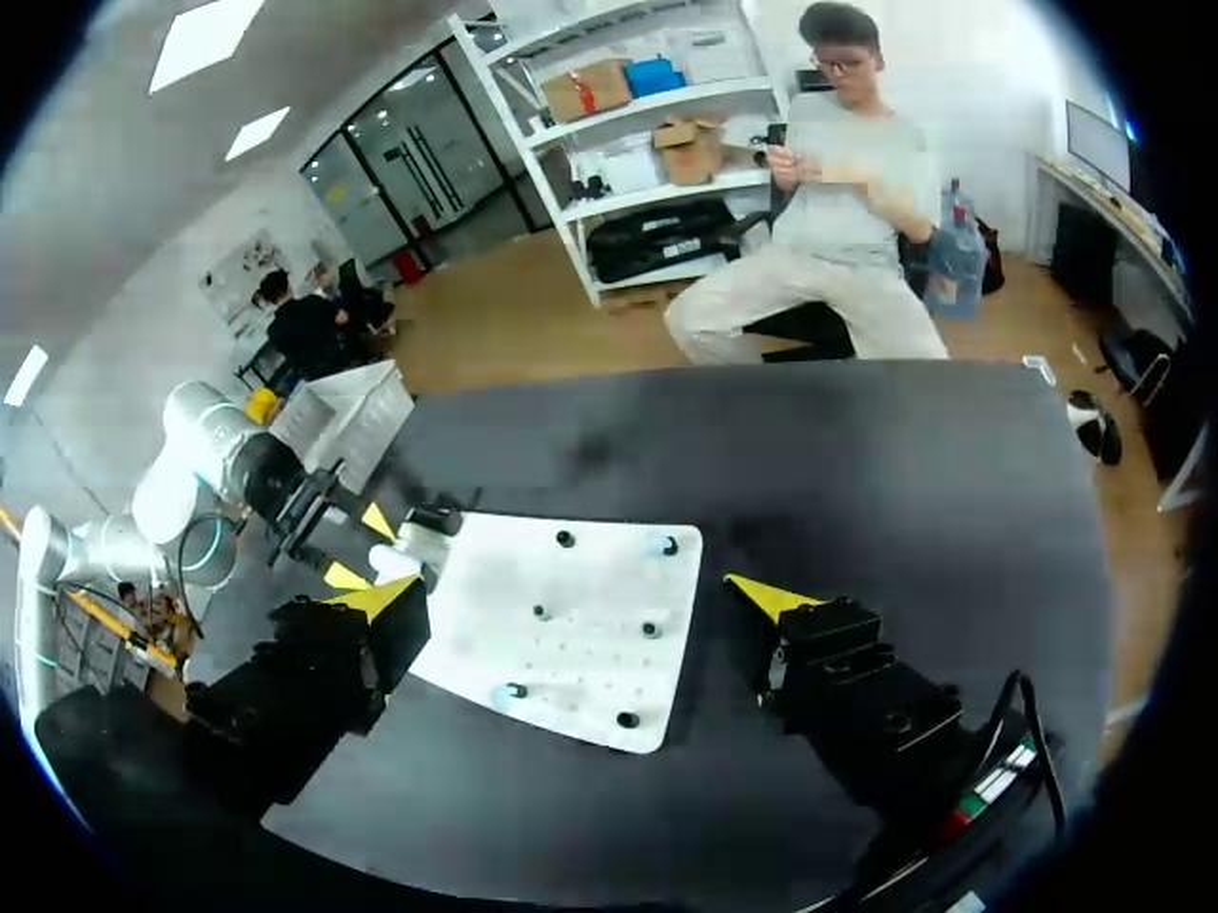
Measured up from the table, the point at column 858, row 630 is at 176 millimetres.
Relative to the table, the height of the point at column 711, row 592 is 0 millimetres.
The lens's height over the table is 260 millimetres.
